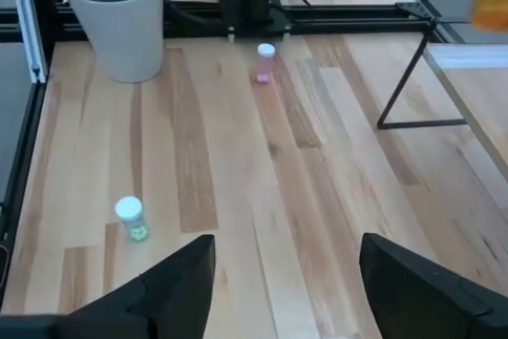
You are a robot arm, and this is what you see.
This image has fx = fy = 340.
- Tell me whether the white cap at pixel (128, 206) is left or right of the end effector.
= left
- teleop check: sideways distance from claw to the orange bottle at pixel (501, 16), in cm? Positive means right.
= 15.0
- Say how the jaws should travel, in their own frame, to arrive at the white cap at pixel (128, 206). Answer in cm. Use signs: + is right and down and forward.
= -14.4, 8.3, 22.8
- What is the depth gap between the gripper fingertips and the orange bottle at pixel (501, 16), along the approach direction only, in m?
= 0.154
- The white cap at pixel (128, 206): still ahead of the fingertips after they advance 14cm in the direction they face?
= Yes
